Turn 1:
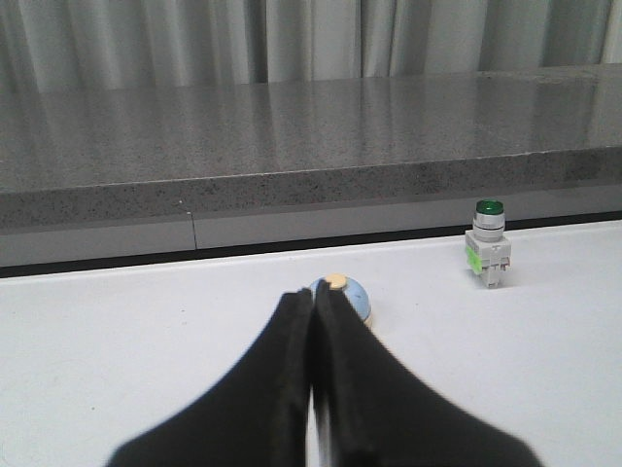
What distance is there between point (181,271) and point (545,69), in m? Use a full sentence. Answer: From point (181,271) to point (545,69) it is 0.953 metres.
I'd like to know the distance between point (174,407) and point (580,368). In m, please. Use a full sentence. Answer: The distance separating point (174,407) and point (580,368) is roughly 0.301 metres.
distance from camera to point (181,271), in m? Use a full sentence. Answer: The camera is separated from point (181,271) by 0.510 metres.
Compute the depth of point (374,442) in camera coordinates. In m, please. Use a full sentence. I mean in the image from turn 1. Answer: Measured from the camera, point (374,442) is 0.059 metres away.
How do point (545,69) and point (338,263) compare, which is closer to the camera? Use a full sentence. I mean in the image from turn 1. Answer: Comparing point (545,69) and point (338,263), the smaller distance from the camera belongs to point (338,263).
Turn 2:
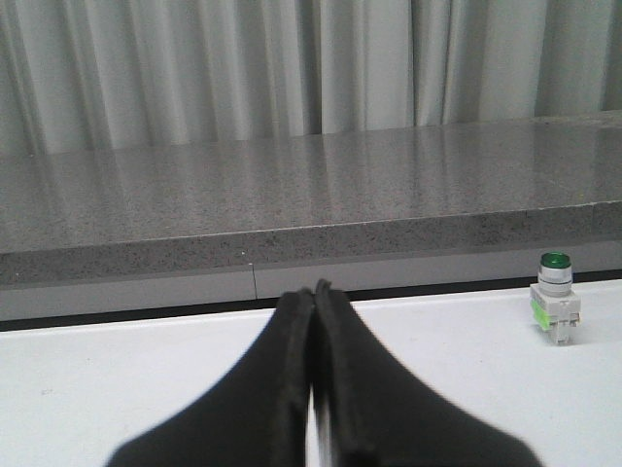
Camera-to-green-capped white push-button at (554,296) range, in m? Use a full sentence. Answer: The range from the camera to the green-capped white push-button at (554,296) is 0.431 metres.
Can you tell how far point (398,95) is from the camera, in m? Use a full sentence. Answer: Looking through the camera, point (398,95) is about 1.083 metres away.
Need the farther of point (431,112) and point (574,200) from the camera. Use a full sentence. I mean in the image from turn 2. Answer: From the camera's viewpoint, the farther of point (431,112) and point (574,200) is point (431,112).
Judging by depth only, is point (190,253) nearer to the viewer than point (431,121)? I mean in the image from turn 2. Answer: yes
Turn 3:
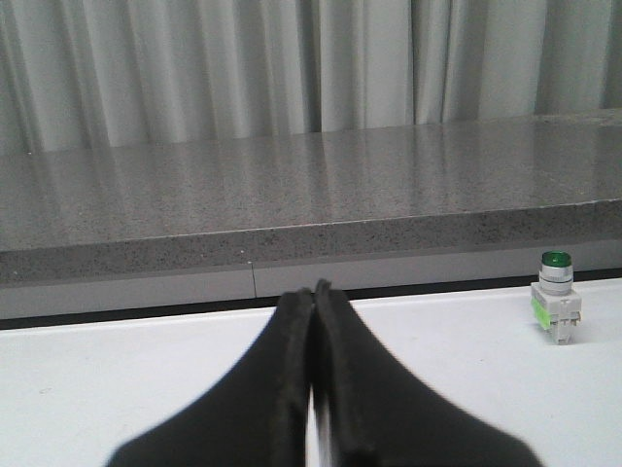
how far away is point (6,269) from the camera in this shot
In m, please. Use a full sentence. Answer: From the look of it, point (6,269) is 0.517 metres from the camera.
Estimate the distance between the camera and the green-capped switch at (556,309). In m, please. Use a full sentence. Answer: The camera's distance to the green-capped switch at (556,309) comes out to 0.427 metres.
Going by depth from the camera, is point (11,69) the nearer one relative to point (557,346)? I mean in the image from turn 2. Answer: no
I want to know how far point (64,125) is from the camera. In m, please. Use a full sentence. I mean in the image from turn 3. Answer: The camera is separated from point (64,125) by 1.108 metres.
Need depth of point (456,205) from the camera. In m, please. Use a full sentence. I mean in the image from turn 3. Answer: Point (456,205) lies at roughly 0.535 metres from the camera.
